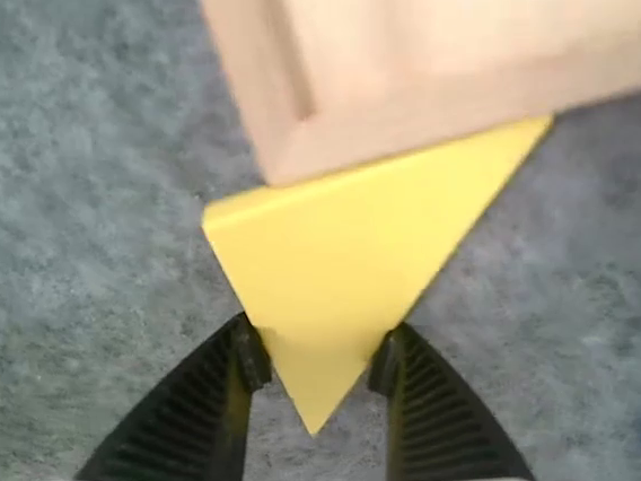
Of the yellow triangle at 352,248 and point 82,423, the more remote from the camera is point 82,423.
The range from the camera to point 615,154 is 0.103 meters.
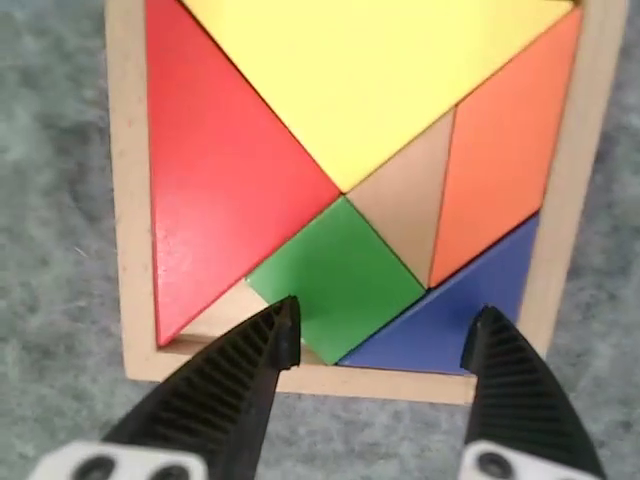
The range from the camera to the square wooden tray at 124,200 is 0.119 meters.
